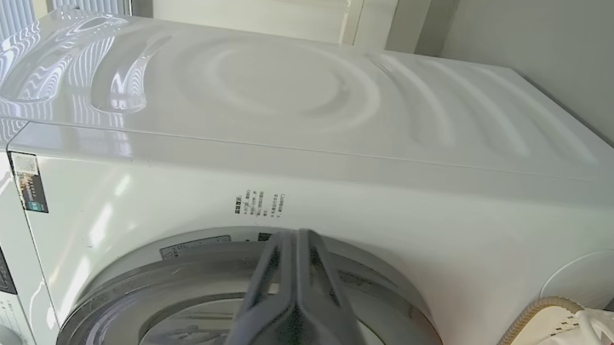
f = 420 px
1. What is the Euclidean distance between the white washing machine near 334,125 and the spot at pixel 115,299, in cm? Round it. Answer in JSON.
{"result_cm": 33}
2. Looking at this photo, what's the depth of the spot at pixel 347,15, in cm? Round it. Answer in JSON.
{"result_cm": 129}
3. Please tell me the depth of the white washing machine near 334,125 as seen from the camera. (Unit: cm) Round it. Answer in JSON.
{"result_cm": 54}
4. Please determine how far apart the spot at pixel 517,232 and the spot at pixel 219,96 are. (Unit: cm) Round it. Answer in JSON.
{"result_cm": 40}
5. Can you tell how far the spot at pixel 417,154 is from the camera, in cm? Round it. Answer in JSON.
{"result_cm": 50}
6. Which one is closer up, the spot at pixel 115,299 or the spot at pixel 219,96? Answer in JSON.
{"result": "spot at pixel 115,299"}
